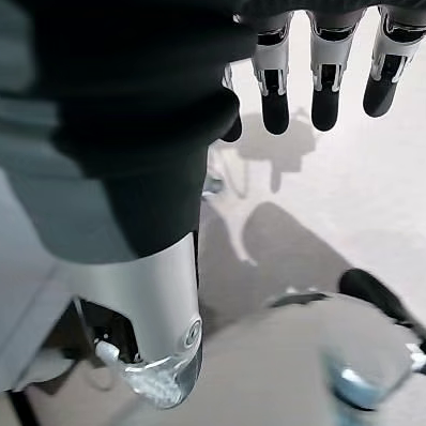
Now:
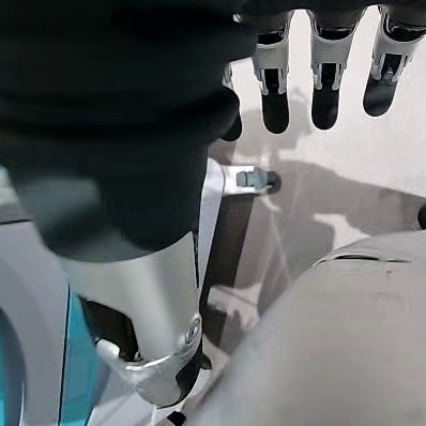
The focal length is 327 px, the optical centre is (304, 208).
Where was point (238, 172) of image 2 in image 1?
hidden
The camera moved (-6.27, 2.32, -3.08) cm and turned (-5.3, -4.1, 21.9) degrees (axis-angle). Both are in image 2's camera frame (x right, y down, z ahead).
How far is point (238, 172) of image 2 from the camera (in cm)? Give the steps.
Match in image 1: hidden, so can't triangulate
Depth by eye ≈ 67.7 cm
